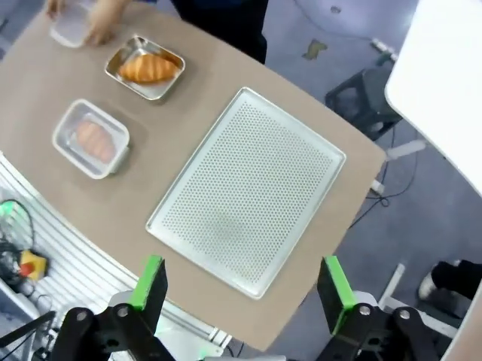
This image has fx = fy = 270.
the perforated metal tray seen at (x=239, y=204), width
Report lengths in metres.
Around 0.306 m across.
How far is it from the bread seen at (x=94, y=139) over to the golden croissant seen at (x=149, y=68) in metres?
I'd say 0.210 m.
